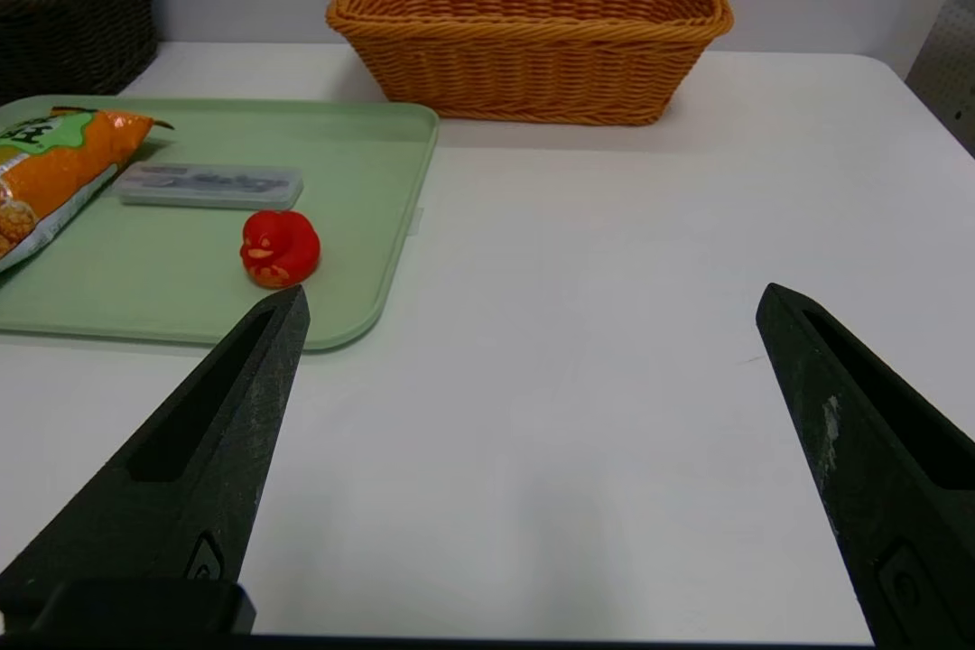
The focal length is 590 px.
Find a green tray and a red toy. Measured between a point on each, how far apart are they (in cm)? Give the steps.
Green tray: pixel (136, 276), depth: about 35.0 cm
Red toy: pixel (281, 240), depth: about 32.0 cm
Difference in the image plane: about 9.9 cm
Depth difference = 35.0 - 32.0 = 3.0 cm
Straight-line distance = sqrt(difference in the image plane^2 + depth difference^2) = sqrt(9.9^2 + 3.0^2) = 10.3 cm
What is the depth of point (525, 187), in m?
0.407
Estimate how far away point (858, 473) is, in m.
0.083
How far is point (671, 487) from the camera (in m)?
0.248
